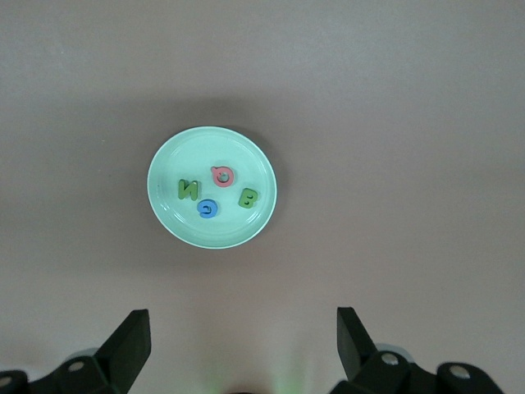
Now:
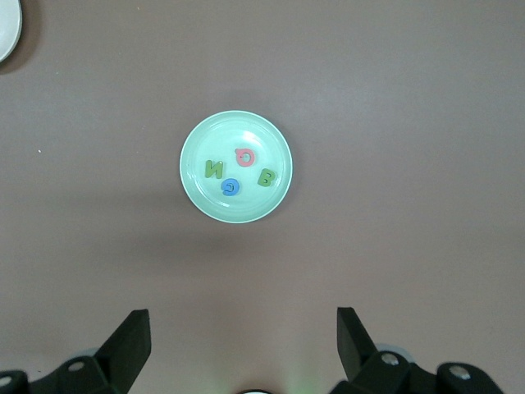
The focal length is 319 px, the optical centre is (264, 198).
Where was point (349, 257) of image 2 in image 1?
[339, 275]
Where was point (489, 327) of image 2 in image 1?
[480, 338]
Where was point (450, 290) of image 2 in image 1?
[445, 305]
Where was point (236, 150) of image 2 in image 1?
[212, 168]
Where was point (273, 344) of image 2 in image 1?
[260, 353]
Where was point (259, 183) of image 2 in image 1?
[240, 204]
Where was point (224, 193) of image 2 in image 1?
[201, 215]
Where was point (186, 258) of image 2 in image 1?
[166, 277]
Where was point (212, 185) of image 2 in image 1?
[186, 206]
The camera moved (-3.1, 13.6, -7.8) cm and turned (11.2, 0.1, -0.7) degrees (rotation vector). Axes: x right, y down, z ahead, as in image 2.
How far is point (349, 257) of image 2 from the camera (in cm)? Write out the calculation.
In image 1: (339, 275)
Lens distortion: small
Corrected for the turn = (339, 275) rotated by (-11.2, -0.1, 0.7) degrees = (342, 346)
Parallax in y = 346 - 257 = 89 px
Pixels from centre = 346 - 198 = 148 px
Depth = (focal length * move down - pixels from centre * move ahead) / parallax = (319 * 13.6 - 148 * (-7.8)) / 89 = (4338.4 - (-1154.4)) / 89 = 5492.8 / 89 = 61.7 cm
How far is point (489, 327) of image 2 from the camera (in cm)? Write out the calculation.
In image 1: (480, 338)
Lens distortion: small
Corrected for the turn = (480, 338) rotated by (-11.2, -0.1, 0.7) degrees = (502, 423)
Parallax in y = 423 - 327 = 96 px
Pixels from centre = 423 - 198 = 225 px
Depth = (focal length * move down - pixels from centre * move ahead) / parallax = (319 * 13.6 - 225 * (-7.8)) / 96 = (4338.4 - (-1755)) / 96 = 6093.4 / 96 = 63.5 cm
